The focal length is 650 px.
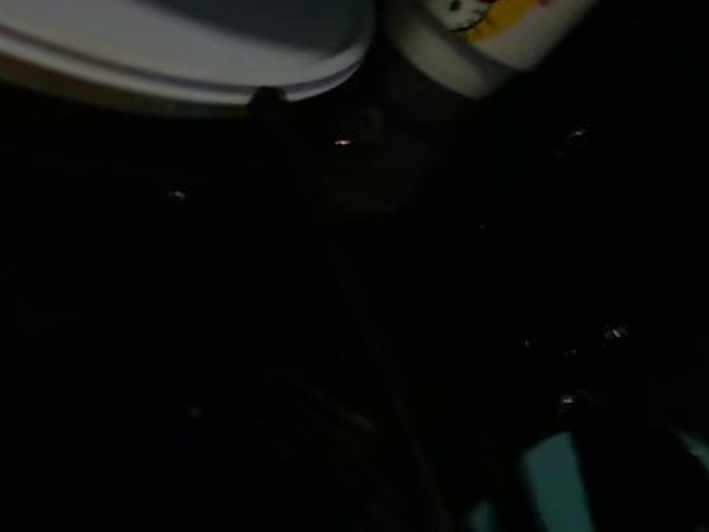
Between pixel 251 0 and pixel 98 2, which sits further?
pixel 251 0

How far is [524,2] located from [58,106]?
183 millimetres

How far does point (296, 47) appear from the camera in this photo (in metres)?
0.211

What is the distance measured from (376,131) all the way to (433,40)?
0.070 m

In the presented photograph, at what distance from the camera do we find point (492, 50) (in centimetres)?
27.6

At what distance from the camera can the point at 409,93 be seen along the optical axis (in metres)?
0.273

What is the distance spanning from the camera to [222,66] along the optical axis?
184 millimetres

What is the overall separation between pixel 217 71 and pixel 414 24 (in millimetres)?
130

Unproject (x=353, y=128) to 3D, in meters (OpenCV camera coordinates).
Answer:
(0.000, -0.048, 0.232)

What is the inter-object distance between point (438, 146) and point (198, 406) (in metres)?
0.186

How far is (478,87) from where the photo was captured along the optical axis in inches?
11.68

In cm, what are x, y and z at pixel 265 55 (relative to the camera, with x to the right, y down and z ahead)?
(-2.7, -6.4, 19.9)

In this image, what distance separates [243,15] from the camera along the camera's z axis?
0.204 meters

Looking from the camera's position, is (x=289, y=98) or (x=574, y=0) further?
(x=574, y=0)

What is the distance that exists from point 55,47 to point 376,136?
114 mm

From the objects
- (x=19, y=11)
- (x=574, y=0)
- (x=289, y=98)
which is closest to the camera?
(x=19, y=11)

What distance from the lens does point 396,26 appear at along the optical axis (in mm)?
290

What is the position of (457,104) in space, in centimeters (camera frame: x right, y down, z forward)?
(4.6, -7.1, 29.1)

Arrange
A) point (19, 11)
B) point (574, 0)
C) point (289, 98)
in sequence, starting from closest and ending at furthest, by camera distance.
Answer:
1. point (19, 11)
2. point (289, 98)
3. point (574, 0)

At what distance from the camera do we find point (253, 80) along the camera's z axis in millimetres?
189

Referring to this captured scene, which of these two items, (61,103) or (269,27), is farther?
(269,27)

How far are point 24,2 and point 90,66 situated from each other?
0.069 ft

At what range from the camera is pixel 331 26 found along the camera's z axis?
231 mm
